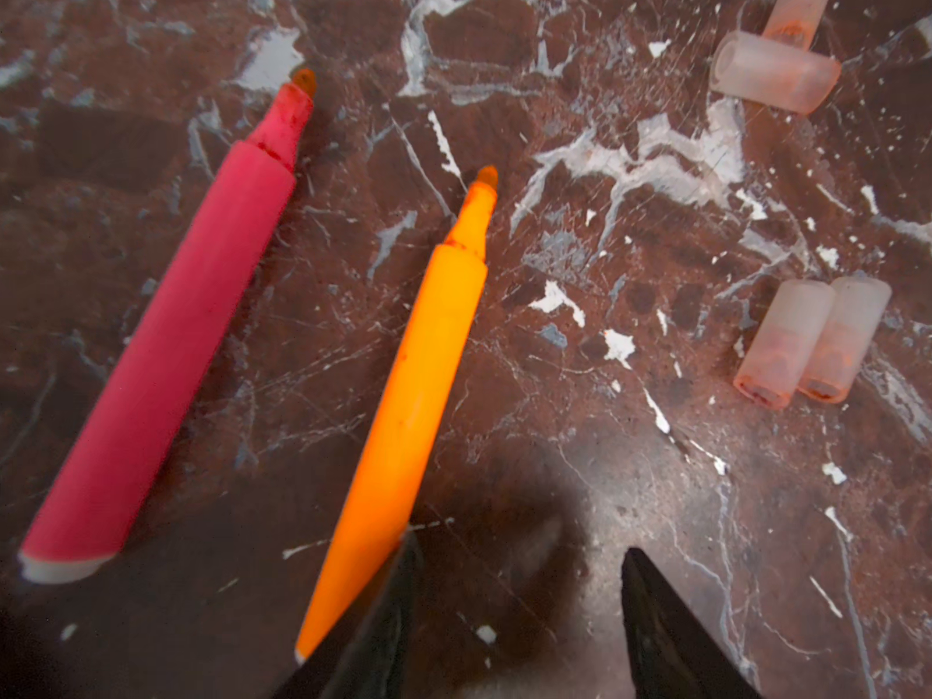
Swinging the camera right or left would put the pink pen @ (95, 498) farther from the centre of view. Which is it?
Right
Swinging the camera right or left would put the pink pen @ (95, 498) farther from the centre of view. Which is it?
Right
